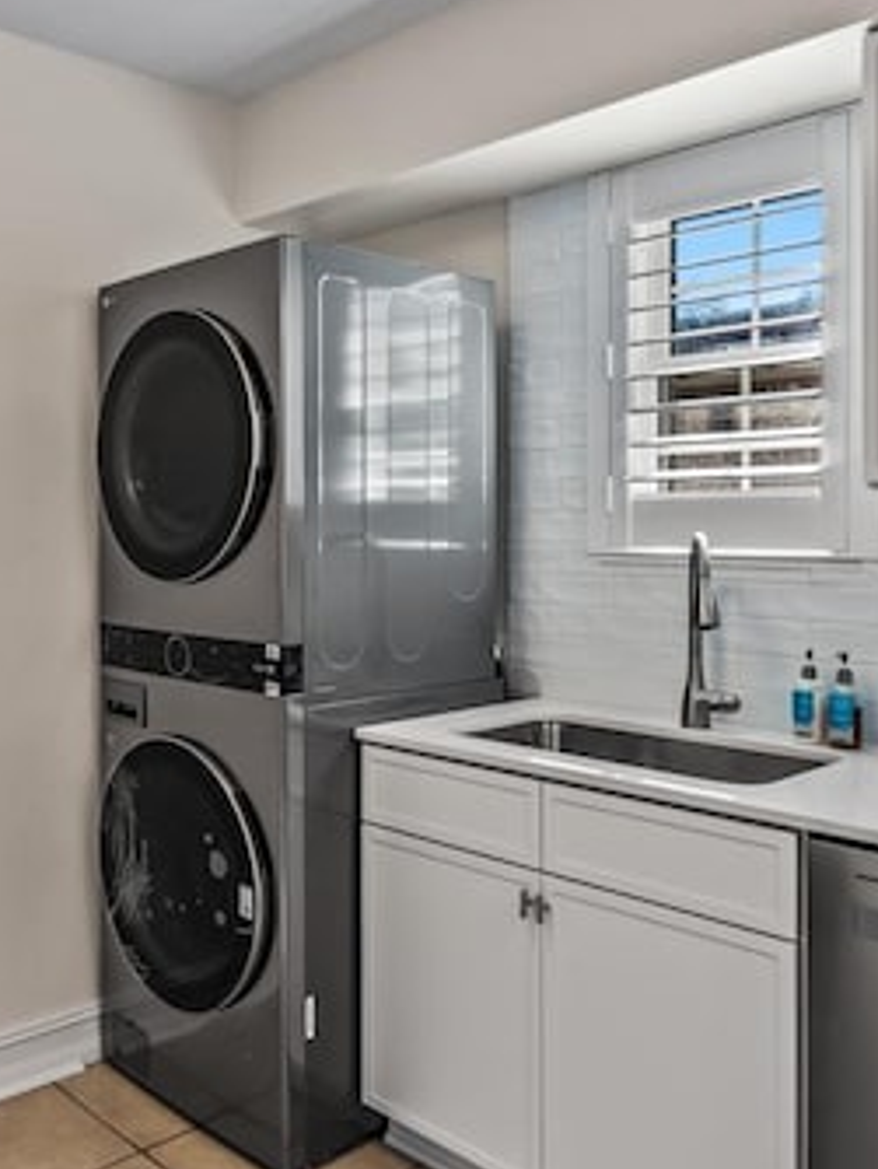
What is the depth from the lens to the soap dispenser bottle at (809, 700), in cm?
238.7
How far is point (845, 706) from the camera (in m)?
2.303
